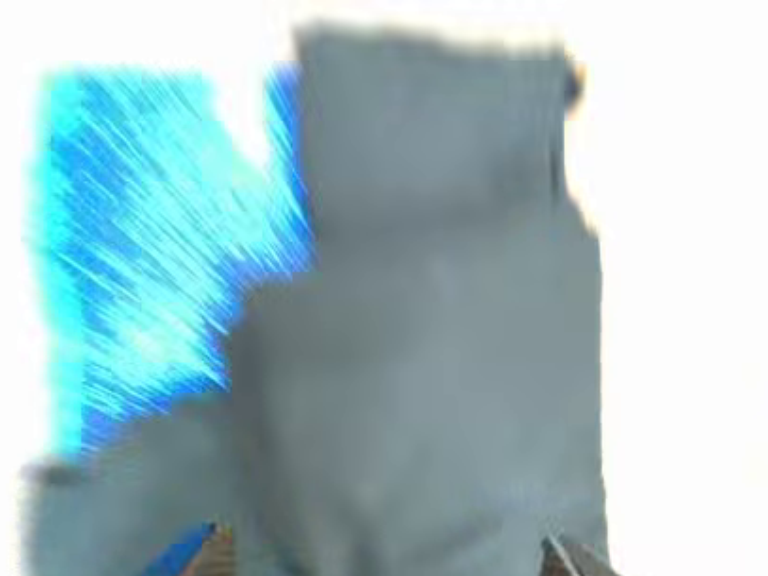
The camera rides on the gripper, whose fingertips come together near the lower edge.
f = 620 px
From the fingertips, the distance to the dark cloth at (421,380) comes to 21.8 cm.
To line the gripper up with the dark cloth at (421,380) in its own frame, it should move 1.9 cm right and 8.2 cm down.
